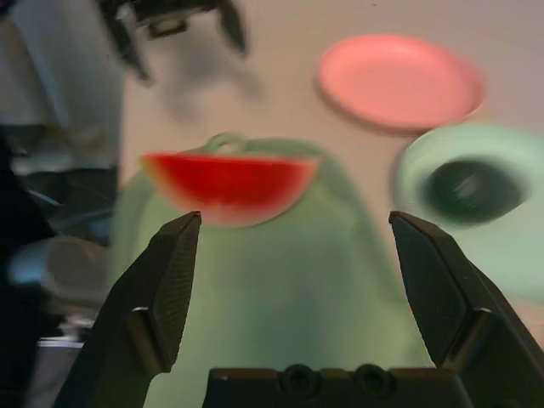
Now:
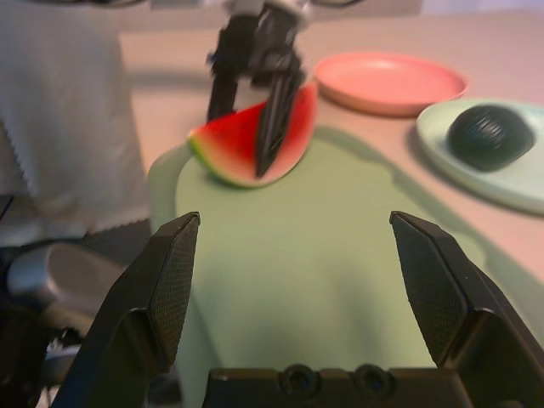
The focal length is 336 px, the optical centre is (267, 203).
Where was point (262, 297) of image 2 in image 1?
[193, 352]
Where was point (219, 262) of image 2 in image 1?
hidden
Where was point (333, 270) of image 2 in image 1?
[265, 331]
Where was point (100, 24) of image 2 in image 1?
out of view
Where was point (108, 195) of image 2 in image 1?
hidden
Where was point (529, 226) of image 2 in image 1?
hidden
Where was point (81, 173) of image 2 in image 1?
[106, 107]
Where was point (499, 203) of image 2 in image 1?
hidden
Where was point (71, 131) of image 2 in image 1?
[95, 64]
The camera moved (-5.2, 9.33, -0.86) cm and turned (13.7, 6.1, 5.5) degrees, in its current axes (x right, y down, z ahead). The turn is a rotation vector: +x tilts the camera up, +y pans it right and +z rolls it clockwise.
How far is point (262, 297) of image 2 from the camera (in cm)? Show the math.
Match in image 1: (193, 352)
Lens distortion: small
With the camera's turn undone = (193, 352) rotated by (-13.7, -6.1, -5.5) degrees = (161, 479)
Parallax in y = 479 − 297 = 182 px
Pixels from centre = 479 − 203 = 276 px
Depth = (focal length × move down − pixels from centre × move ahead) ÷ parallax = (336 × 9.33 − 276 × (-0.86)) ÷ 182 = (3134.88 − (-237.36)) ÷ 182 = 3372.24 ÷ 182 = 18.5 cm
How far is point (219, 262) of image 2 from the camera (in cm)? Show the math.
Match in image 1: hidden, so can't triangulate
Depth by eye ≈ 19.9 cm
